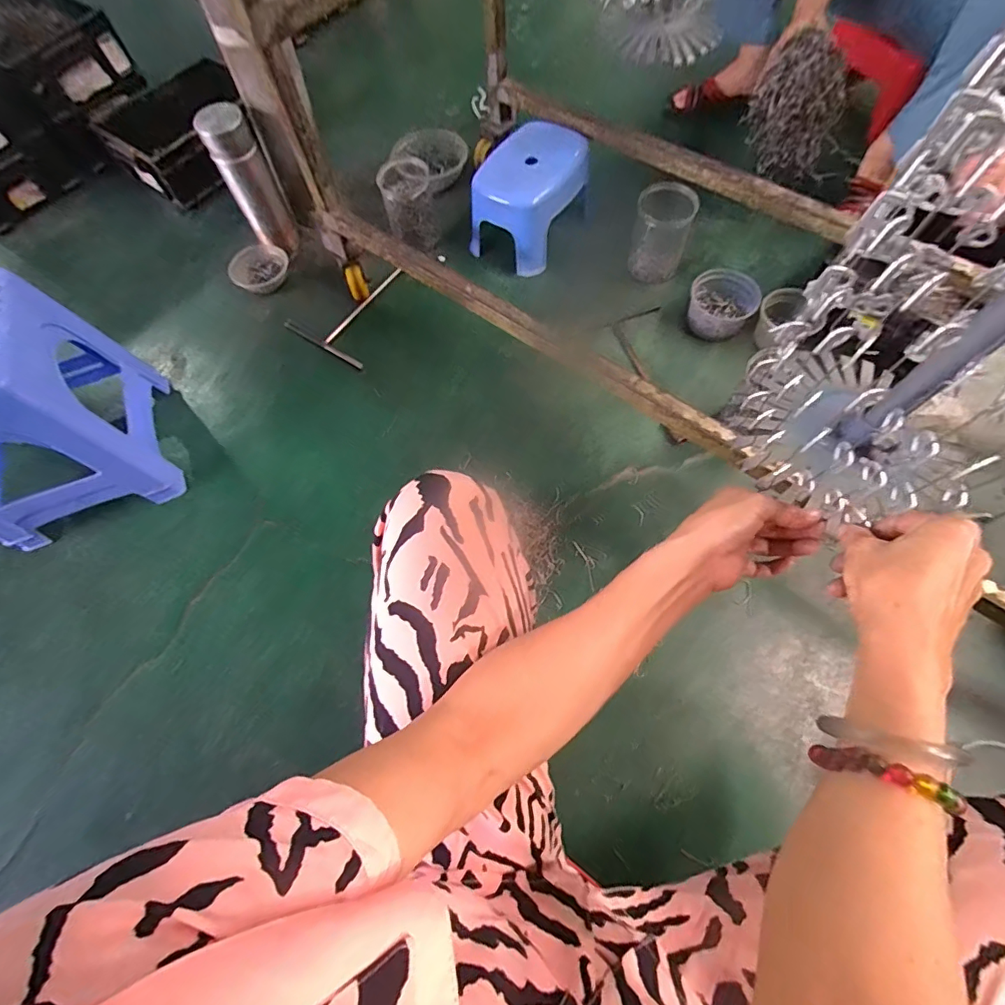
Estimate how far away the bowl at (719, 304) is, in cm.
86.1
